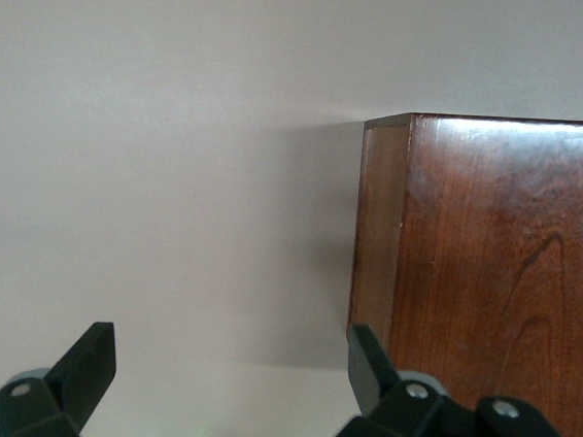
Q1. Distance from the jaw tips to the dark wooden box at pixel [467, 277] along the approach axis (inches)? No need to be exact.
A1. 10 in

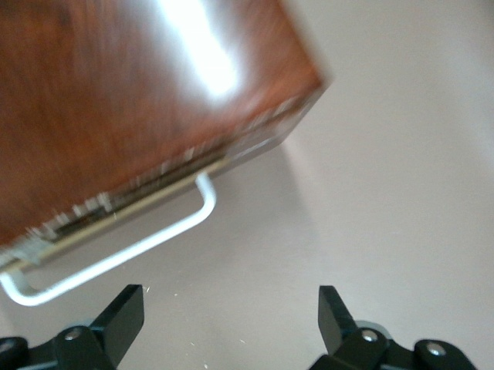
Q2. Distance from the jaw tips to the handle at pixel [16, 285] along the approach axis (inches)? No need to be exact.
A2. 2 in

